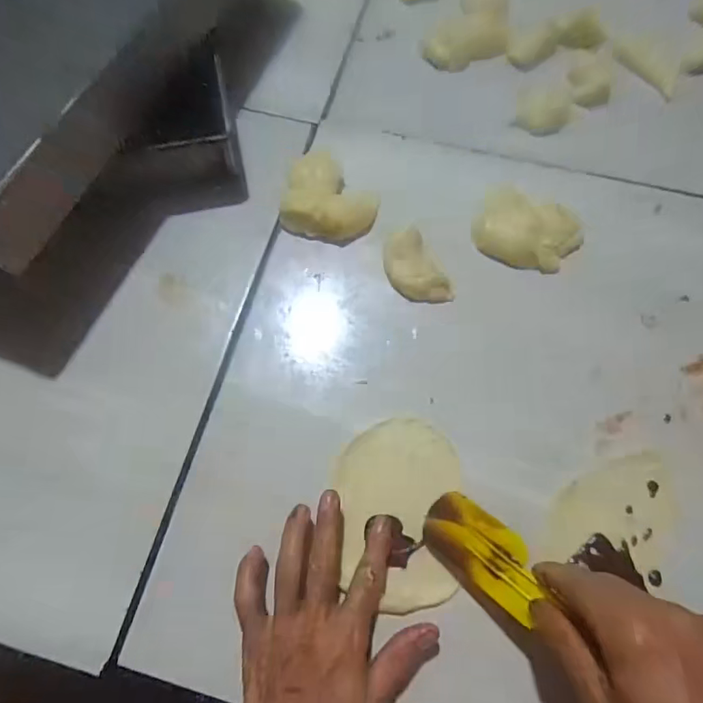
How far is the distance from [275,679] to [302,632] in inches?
1.15

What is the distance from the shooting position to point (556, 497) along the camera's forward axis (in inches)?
14.73

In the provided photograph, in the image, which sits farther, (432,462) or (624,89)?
(624,89)

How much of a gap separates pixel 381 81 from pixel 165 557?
0.484m

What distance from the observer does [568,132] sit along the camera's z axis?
0.479 m

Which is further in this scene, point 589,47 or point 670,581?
point 589,47

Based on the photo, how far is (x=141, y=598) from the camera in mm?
354

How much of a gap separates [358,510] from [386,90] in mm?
411

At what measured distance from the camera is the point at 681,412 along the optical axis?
0.393m

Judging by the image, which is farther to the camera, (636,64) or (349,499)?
(636,64)

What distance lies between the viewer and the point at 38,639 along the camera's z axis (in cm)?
50.2

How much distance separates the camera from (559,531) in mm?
365

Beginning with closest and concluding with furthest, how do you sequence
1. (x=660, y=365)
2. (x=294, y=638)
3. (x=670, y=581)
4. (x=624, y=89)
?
(x=294, y=638) → (x=670, y=581) → (x=660, y=365) → (x=624, y=89)

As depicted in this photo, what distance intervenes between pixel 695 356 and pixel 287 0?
1.784 feet

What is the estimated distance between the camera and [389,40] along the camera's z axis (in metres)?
0.524

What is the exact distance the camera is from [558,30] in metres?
0.500

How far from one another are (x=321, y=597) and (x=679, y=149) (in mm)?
507

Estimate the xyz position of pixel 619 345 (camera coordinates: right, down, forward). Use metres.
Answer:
(0.225, -0.005, 0.414)

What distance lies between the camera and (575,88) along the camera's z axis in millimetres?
494

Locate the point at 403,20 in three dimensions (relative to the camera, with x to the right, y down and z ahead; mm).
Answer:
(56, -357, 532)

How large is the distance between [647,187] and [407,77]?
0.259 meters

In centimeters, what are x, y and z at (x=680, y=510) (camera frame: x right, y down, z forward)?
(24.5, 11.8, 36.7)

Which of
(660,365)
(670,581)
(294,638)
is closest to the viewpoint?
(294,638)
